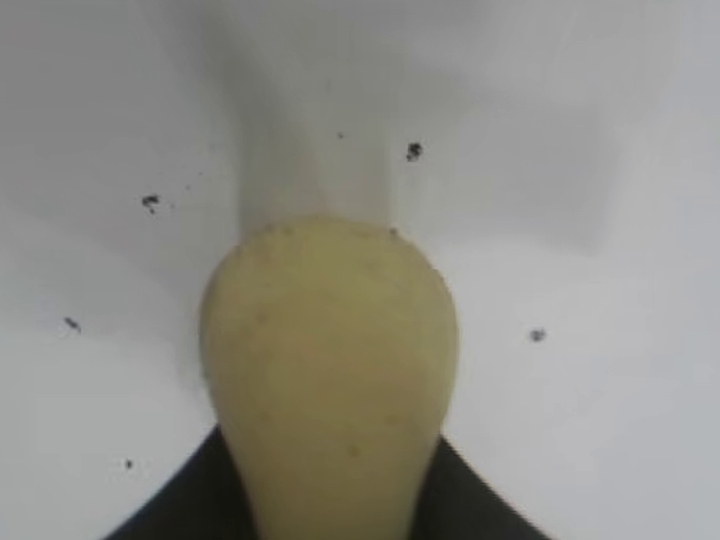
In this image, which is closer: the spot at pixel (491, 508) or the spot at pixel (493, 311)?
The spot at pixel (491, 508)
In this image, which is closer: the spot at pixel (351, 392) or the spot at pixel (39, 528)?
The spot at pixel (351, 392)
depth from camera for the spot at pixel (454, 415)
~152 mm
Could you work out the distance between the spot at pixel (491, 508) and the spot at pixel (493, 311)?
~64 mm
Let me know the depth of the spot at pixel (549, 264).
~140 mm
Estimate depth: the spot at pixel (588, 318).
~145 mm
Can you estimate how far the spot at pixel (39, 528) is from the spot at pixel (454, 415)?
~89 mm
